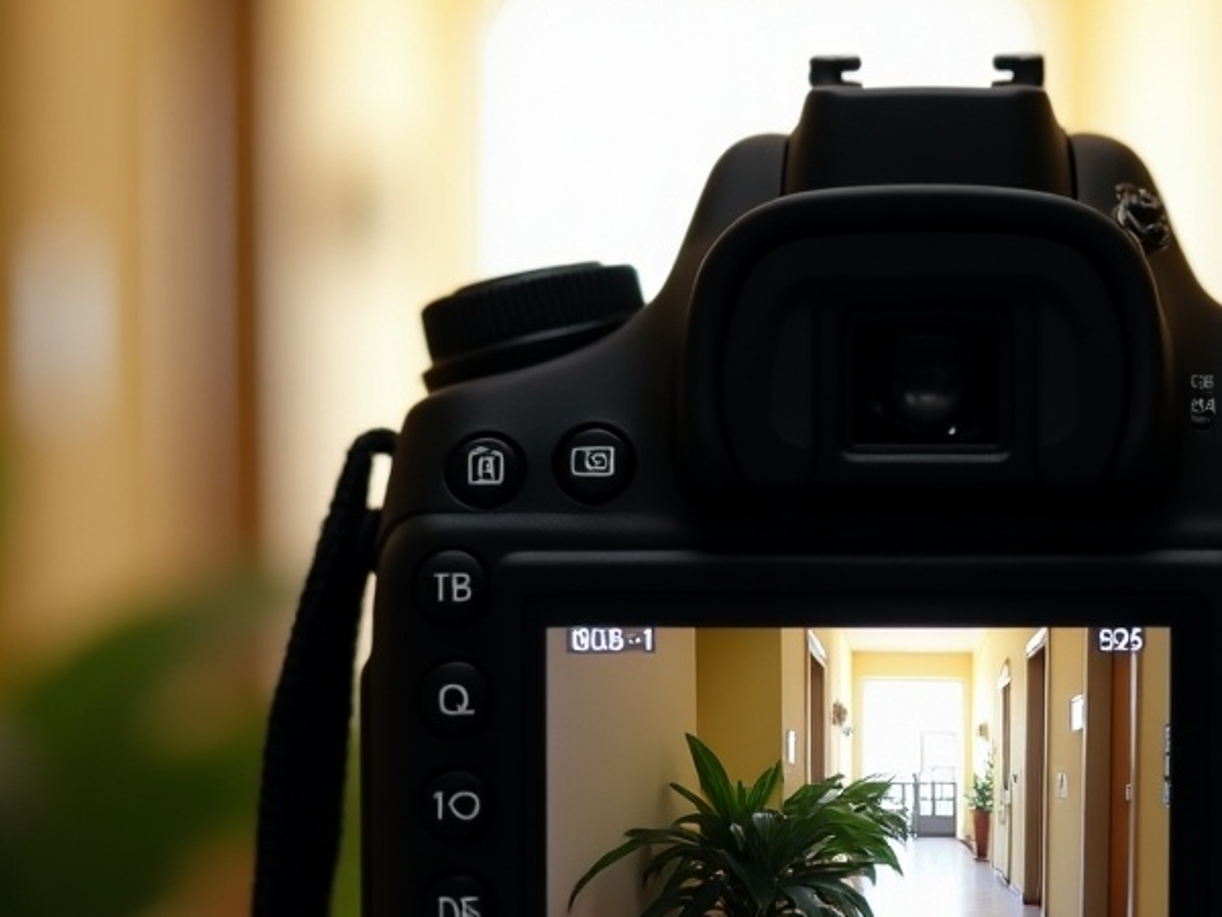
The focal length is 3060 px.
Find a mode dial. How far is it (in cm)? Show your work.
Position in the image: (526, 318)
Endpoints: (430, 347), (636, 286)
Span in the image = √((636 - 430)² + (347 - 286)²) = 215 px
Actual span ≈ 2.3 cm
Distance = focal length · actual span / span in the image = 3060 · 2.3 / 215 = 32.7 cm
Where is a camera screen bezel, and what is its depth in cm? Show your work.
Position in the image: (901, 610)
Endpoints: (526, 742), (1220, 899)
Span in the image = √((1220 - 526)² + (899 - 742)²) = 712 px
Actual span ≈ 7.4 cm
Distance = focal length · actual span / span in the image = 3060 · 7.4 / 712 = 31.8 cm
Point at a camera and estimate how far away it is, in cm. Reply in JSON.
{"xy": [1157, 693], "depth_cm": 31.7}
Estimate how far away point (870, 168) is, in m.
0.320
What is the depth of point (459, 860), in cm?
31.8
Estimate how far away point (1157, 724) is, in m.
0.318
